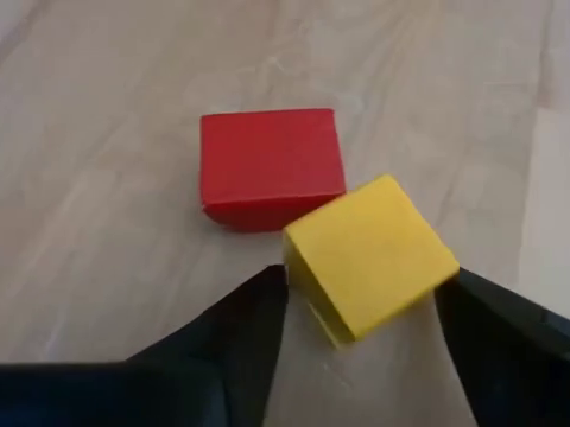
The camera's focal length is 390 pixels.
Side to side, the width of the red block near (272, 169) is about 3.7cm.
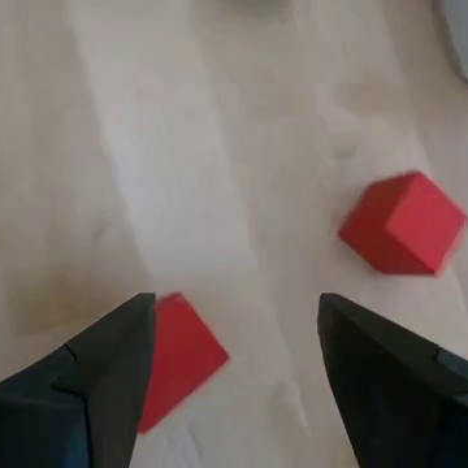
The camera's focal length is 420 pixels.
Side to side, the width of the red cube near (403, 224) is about 4.0cm.
